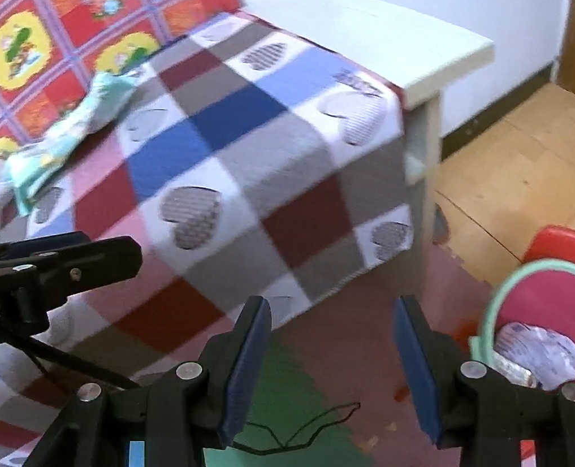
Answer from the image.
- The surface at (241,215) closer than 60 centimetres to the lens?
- yes
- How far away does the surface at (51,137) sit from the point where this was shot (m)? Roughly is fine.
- 0.37 metres
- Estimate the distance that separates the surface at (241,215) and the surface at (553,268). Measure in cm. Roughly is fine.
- 43 centimetres
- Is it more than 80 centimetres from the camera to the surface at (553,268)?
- no
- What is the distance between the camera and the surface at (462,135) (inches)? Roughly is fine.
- 43 inches
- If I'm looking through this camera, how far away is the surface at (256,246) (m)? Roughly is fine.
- 0.28 metres
